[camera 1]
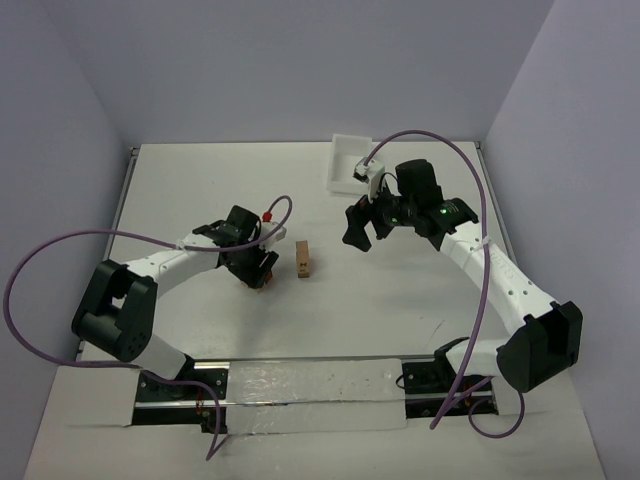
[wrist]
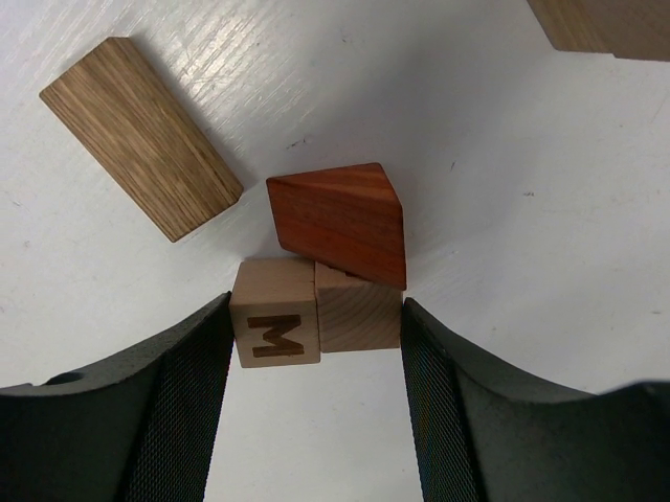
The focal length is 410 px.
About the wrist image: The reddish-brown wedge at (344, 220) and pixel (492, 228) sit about seven centimetres from each other.
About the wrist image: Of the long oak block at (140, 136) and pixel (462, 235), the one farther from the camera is pixel (462, 235).
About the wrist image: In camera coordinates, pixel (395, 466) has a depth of twenty-three centimetres.
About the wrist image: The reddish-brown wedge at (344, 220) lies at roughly thirteen centimetres from the camera.
